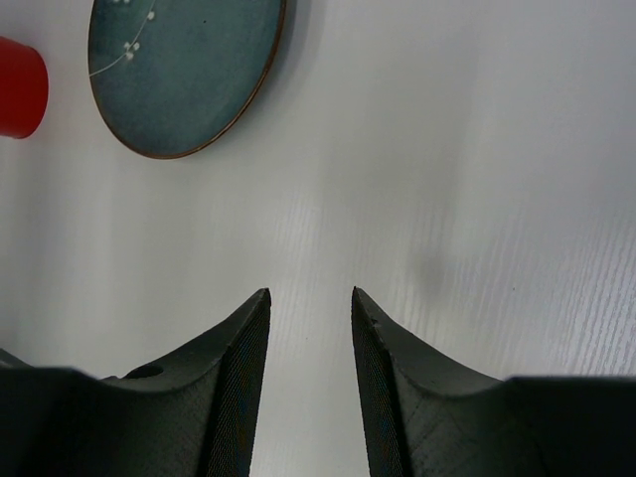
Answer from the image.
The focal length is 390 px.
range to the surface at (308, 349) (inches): 11.2
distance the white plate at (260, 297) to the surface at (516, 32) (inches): Not in this picture.
